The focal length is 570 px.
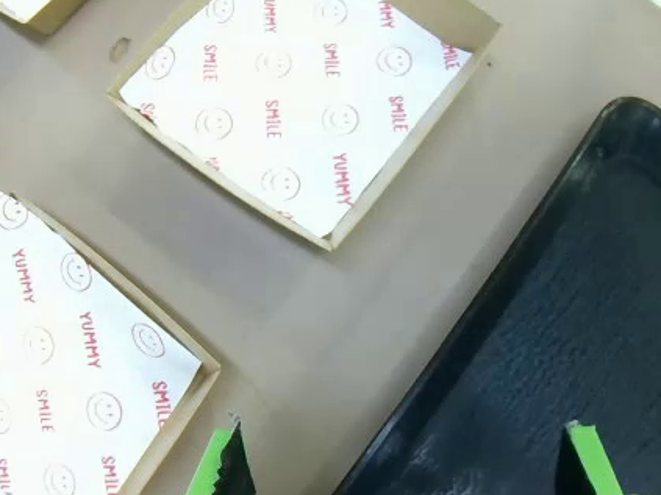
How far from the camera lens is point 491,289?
232 mm

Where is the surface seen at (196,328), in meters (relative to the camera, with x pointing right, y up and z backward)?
(-0.061, -0.036, -0.251)

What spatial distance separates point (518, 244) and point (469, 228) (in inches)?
1.37

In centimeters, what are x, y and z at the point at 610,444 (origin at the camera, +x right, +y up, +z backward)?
(13.3, -9.4, -23.6)

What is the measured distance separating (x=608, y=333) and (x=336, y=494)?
150 millimetres

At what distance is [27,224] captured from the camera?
23.2 centimetres

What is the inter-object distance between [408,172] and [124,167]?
14.0cm

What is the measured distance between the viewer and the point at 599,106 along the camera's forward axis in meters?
0.284

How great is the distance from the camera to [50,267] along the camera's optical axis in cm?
23.5

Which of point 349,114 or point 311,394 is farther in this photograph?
point 349,114

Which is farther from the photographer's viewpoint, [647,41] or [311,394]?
[647,41]

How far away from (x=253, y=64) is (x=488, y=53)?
12.5 cm

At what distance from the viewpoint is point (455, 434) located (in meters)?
0.236

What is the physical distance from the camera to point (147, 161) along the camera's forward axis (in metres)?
0.268

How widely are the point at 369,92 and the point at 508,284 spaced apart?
0.118m

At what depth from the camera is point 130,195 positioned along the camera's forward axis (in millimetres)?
264

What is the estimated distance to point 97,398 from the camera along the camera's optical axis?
24.2 centimetres

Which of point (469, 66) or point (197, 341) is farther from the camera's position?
point (469, 66)

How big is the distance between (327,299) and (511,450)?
0.109 metres

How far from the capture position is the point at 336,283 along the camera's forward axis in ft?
0.843

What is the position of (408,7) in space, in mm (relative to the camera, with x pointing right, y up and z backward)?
(40, 131, -288)
